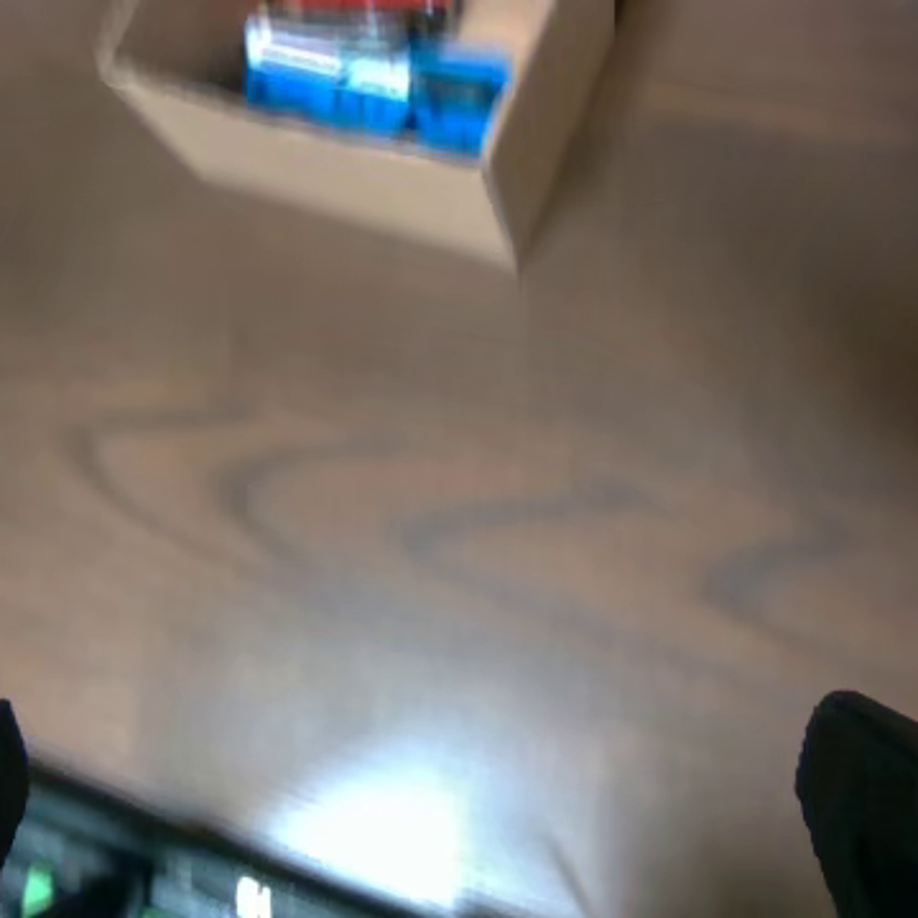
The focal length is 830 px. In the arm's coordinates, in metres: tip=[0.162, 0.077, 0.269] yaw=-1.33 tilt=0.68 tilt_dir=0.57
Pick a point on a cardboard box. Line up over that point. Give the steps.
Cardboard box: at (452, 202)
Going straight down, the gripper lands at: (568, 668)
Gap right in the picture ≈ -0.037 m
Gap up in the picture ≈ 0.189 m
Picture right, in the arm's axes = (cos(yaw), sin(yaw)) = (cos(-1.33), sin(-1.33)) = (0.238, -0.971)
Picture up, in the arm's axes = (-sin(yaw), cos(yaw)) = (0.971, 0.238)
Move = gap right · picture right + gap up · picture up = -0.037 · (0.238, -0.971) + 0.189 · (0.971, 0.238) = (0.175, 0.081) m
Goal = tip + move = (0.162, 0.077) + (0.175, 0.081) = (0.337, 0.158) m
Length of the move = √(0.175² + 0.081²) = 0.193 m
Lined up already (within 0.02 m)? 0.193 ≥ 0.02, so no
